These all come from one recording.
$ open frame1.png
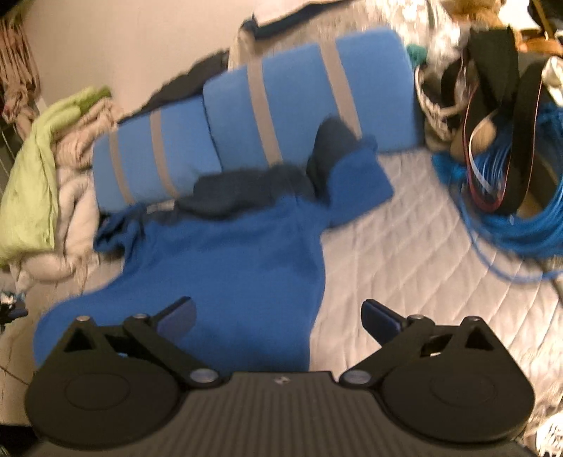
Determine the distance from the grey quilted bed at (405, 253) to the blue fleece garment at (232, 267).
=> 294 millimeters
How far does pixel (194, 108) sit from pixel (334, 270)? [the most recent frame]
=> 649 millimeters
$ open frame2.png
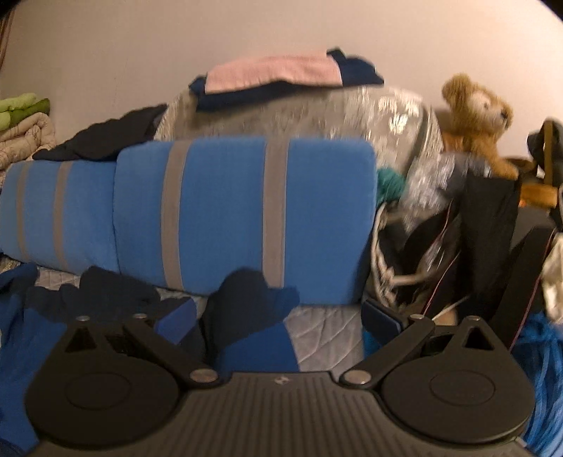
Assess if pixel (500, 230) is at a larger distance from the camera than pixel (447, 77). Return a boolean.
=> false
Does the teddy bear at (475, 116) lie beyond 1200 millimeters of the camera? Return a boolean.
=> false
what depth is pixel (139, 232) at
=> 514 millimeters
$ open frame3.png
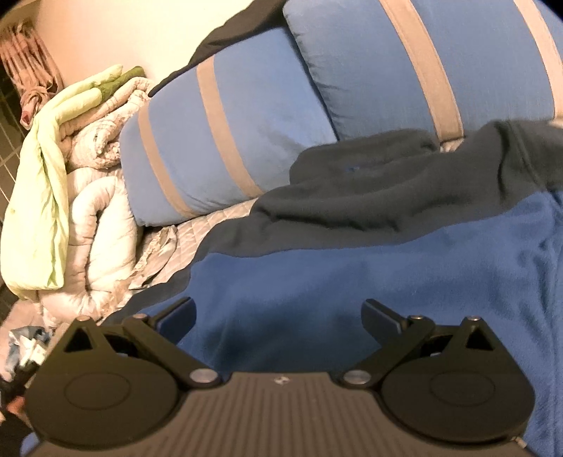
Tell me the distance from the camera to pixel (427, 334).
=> 74 millimeters
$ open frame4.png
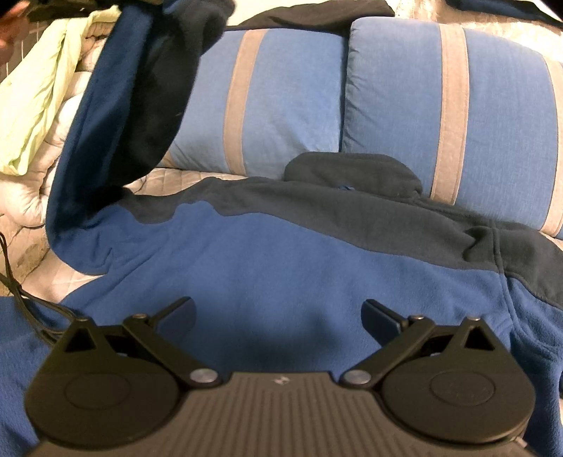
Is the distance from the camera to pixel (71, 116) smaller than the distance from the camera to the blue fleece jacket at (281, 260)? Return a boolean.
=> false
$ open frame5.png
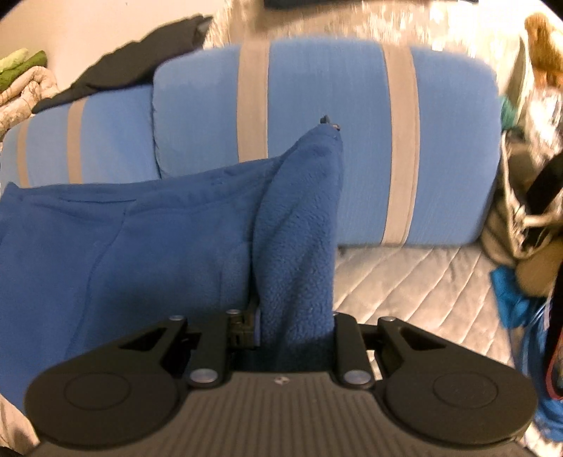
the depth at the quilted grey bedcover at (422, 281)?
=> 355 millimeters
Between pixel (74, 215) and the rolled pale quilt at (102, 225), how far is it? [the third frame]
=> 88 millimeters
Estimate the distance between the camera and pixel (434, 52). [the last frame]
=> 263 millimeters
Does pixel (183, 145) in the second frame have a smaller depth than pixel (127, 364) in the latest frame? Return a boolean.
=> false
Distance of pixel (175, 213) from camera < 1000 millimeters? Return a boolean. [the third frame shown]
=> true
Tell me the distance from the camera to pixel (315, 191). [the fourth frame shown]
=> 324 millimeters
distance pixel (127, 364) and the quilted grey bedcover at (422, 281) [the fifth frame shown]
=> 395 millimeters
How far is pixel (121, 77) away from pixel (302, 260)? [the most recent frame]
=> 483 millimeters
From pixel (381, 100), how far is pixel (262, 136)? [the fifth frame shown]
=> 171 millimeters
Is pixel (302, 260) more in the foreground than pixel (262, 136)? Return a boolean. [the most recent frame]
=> true
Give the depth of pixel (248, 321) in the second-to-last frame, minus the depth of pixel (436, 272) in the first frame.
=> -124 millimeters
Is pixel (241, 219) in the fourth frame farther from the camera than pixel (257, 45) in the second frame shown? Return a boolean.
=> false
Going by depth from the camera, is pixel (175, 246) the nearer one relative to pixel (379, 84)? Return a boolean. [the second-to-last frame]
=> true
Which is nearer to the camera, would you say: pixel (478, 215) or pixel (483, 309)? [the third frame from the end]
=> pixel (483, 309)
